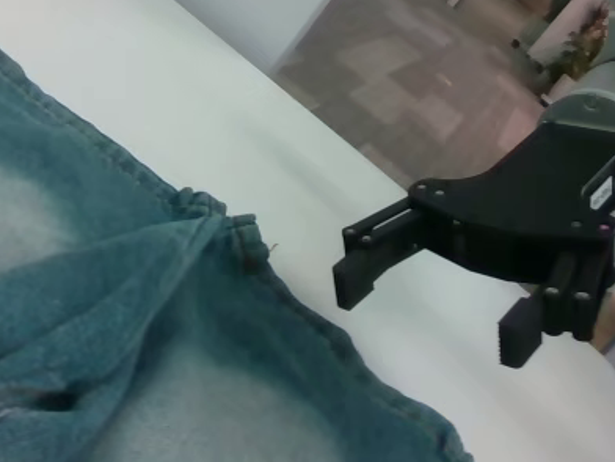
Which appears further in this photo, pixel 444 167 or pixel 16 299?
pixel 444 167

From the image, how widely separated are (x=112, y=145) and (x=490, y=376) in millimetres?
267

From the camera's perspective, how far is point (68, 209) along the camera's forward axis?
1.389ft

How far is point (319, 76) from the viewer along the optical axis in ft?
11.719

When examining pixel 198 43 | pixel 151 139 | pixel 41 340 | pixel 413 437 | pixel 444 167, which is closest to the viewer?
pixel 41 340

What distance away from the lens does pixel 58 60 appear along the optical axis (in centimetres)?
56.1

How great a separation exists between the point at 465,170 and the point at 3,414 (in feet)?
11.815

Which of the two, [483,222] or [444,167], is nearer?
[483,222]

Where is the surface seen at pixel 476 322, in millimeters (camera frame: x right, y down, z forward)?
(110, 60, 647)

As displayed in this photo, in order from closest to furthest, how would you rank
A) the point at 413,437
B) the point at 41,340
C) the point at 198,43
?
1. the point at 41,340
2. the point at 413,437
3. the point at 198,43

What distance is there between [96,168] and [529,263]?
220 mm

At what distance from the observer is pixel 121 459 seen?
31.2 cm

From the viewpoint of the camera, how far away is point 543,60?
6.690m

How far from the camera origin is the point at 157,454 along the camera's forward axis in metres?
0.325

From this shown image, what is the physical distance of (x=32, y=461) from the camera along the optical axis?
0.827 ft

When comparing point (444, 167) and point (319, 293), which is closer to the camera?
point (319, 293)

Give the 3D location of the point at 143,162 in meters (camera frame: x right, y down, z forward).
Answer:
(-0.091, -0.038, 0.525)

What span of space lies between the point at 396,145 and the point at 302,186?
282.4cm

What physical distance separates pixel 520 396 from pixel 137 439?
1.087ft

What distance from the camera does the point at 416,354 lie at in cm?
55.2

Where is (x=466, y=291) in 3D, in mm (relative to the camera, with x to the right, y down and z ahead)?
(111, 42, 686)

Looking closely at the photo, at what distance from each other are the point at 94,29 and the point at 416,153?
2943mm

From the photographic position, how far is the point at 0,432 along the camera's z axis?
9.69 inches
